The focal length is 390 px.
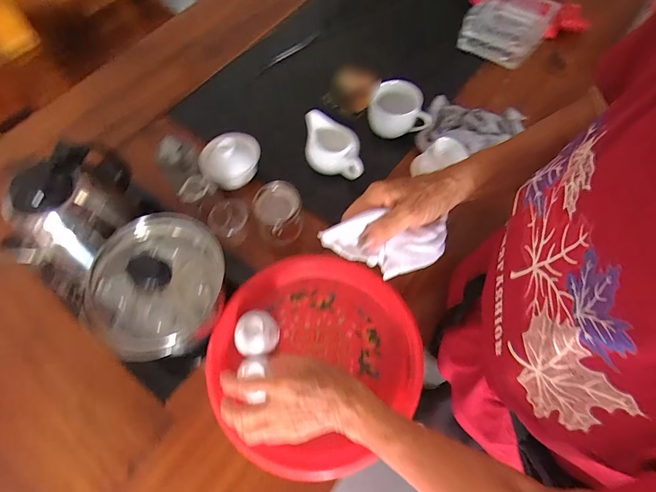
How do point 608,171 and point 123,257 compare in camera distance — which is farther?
point 123,257

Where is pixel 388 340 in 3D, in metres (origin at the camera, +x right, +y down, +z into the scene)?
(0.078, 0.121, 0.505)

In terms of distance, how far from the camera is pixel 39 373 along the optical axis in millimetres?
508

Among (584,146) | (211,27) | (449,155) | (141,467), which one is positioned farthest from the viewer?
(211,27)

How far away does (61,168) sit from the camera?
1.559ft

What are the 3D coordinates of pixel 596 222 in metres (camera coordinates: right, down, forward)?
(0.171, -0.015, 0.250)

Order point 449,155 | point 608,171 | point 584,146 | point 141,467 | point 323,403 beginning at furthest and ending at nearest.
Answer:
point 449,155 > point 141,467 > point 323,403 > point 584,146 > point 608,171

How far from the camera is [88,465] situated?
0.456 m

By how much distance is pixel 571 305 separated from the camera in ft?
0.844

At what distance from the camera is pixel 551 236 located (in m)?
0.291

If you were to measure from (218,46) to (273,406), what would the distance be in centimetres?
74.7

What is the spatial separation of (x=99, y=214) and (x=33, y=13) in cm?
96.4

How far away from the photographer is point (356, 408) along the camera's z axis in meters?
0.373

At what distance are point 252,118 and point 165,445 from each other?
0.600 m

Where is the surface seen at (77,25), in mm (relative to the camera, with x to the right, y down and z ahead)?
(-729, -643, 1139)

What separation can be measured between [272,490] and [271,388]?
145mm

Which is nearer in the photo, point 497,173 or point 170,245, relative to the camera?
point 497,173

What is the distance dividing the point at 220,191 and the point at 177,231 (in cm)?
11.2

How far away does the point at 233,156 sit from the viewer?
0.568 meters

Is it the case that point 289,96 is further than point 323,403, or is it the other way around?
point 289,96

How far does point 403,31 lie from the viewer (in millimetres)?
895

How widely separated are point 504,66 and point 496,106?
75mm

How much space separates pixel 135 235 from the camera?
48.4 centimetres
